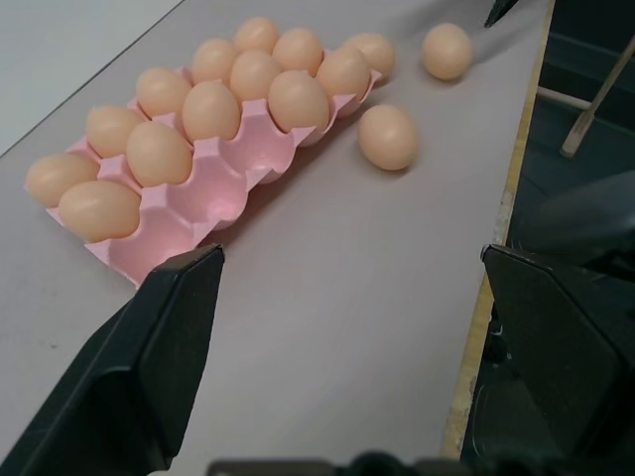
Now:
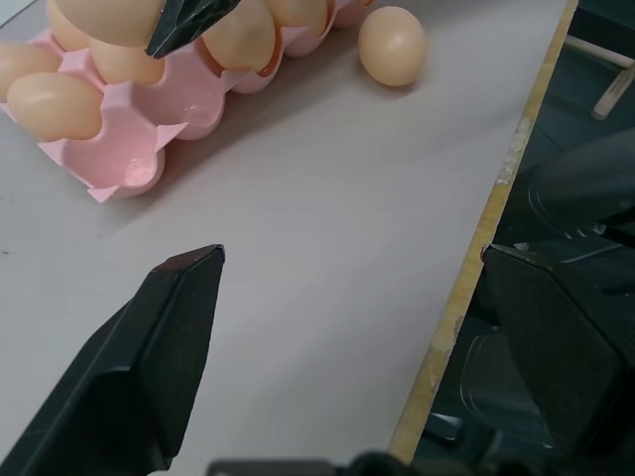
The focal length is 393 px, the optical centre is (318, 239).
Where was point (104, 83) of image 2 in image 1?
[141, 187]
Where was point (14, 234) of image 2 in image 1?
[61, 327]
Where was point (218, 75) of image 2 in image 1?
[242, 174]
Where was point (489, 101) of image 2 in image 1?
[475, 178]
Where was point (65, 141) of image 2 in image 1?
[110, 241]
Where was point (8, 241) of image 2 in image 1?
[56, 334]
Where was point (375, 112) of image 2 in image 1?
[377, 193]
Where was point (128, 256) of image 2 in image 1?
hidden
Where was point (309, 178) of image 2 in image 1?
[326, 258]
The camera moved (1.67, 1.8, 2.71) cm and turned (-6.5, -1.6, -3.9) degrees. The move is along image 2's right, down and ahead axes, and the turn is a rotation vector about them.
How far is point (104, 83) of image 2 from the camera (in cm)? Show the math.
In image 1: (141, 187)
Lens distortion: small
Corrected for the turn = (141, 187) rotated by (6.5, 1.6, 3.9) degrees = (156, 130)
Parallax in x = 156 − 104 = 52 px
Pixels from centre = 156 − 318 = -162 px
Depth = (focal length × move right − pixels from centre × move ahead) ÷ parallax = (393 × 1.67 − (-162) × 2.71) ÷ 52 = (656.31 − (-439.02)) ÷ 52 = 1095.33 ÷ 52 = 21.1 cm
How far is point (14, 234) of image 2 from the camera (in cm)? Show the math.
In image 1: (61, 327)
Lens distortion: small
Corrected for the turn = (61, 327) rotated by (6.5, 1.6, 3.9) degrees = (77, 263)
Parallax in x = 77 − 14 = 63 px
Pixels from centre = 77 − 318 = -241 px
Depth = (focal length × move right − pixels from centre × move ahead) ÷ parallax = (393 × 1.67 − (-241) × 2.71) ÷ 63 = (656.31 − (-653.11)) ÷ 63 = 1309.42 ÷ 63 = 20.8 cm
